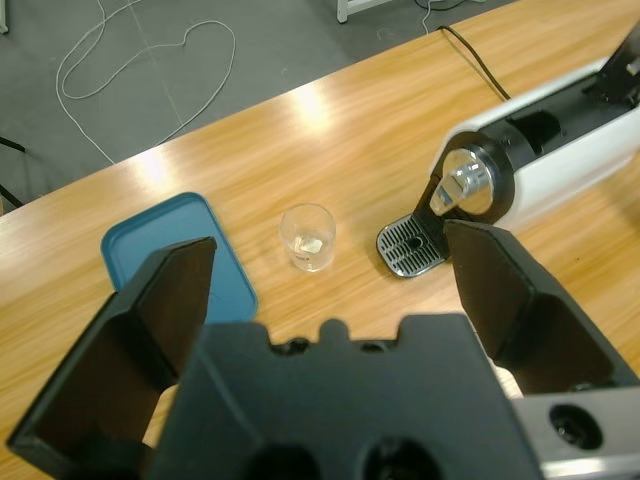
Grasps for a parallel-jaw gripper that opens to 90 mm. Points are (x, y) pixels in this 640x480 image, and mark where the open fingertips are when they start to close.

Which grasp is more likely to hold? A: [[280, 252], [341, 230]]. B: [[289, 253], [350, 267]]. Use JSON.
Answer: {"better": "A", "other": "finger_hits_object"}

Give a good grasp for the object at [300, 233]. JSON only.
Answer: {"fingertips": [[278, 248], [341, 237]]}

